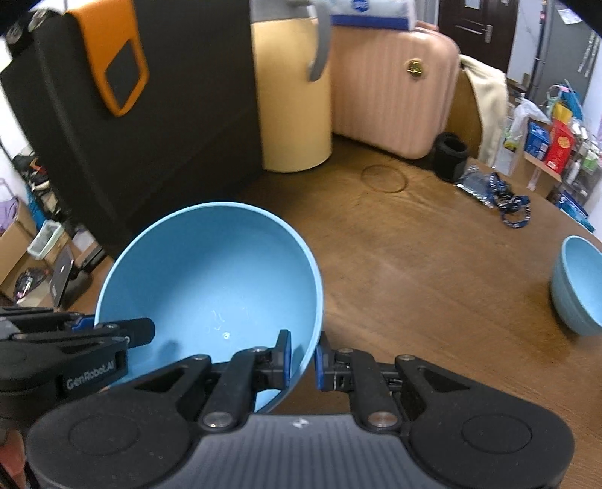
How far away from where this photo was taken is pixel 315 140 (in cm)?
41.5

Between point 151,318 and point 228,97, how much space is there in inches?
10.55

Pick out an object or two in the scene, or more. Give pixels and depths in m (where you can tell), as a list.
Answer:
- blue lanyard [504, 199]: 0.384 m
- cream jug [297, 94]: 0.338 m
- smaller blue bowl [579, 286]
- black cup [452, 156]: 0.382 m
- tall black case [151, 113]: 0.196 m
- large light-blue bowl [215, 278]: 0.203 m

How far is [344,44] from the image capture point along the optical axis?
0.336 meters

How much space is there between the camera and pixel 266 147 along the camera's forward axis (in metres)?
0.416

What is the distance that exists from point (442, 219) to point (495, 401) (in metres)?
0.380

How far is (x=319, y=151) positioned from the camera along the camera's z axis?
1.432 feet

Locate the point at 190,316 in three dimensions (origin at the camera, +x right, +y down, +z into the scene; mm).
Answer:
(-83, 32, 196)

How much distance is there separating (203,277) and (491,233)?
0.404 metres

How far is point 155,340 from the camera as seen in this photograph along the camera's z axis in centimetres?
18.0

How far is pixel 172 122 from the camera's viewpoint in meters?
0.225

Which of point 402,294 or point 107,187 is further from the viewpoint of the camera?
point 402,294

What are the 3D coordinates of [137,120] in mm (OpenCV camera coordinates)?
(-142, -133, 187)

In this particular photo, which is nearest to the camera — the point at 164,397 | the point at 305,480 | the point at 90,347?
the point at 305,480

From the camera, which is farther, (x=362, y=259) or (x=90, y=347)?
(x=362, y=259)

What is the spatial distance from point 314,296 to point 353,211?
27.5 cm

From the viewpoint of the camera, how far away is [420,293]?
12.32 inches

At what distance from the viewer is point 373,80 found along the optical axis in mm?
365
